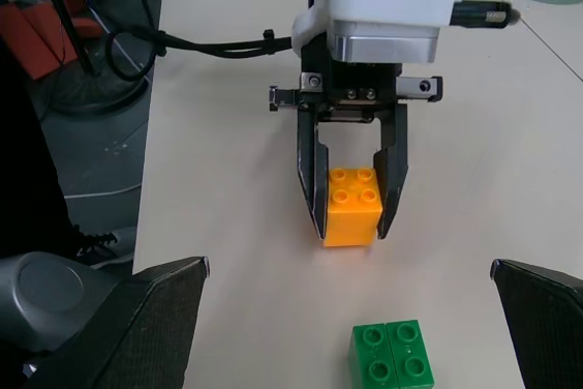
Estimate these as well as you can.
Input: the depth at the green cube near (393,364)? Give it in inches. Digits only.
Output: 6.7
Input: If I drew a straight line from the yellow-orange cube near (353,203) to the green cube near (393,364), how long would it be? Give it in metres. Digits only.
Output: 0.088
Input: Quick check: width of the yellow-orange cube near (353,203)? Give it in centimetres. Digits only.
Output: 2.9
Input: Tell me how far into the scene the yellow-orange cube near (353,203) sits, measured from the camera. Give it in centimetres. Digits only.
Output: 21.9
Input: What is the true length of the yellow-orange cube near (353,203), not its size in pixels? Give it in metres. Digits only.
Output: 0.045
